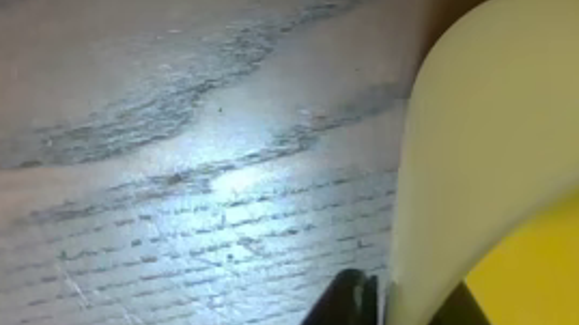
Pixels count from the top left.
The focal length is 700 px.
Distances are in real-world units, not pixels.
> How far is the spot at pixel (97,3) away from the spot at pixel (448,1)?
71 mm
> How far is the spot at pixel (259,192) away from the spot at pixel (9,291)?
66 mm
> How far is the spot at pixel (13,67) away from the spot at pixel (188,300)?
67 mm
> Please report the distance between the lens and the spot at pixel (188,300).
179 mm
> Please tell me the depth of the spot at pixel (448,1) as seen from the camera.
136 mm
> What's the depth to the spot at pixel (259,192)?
162 mm
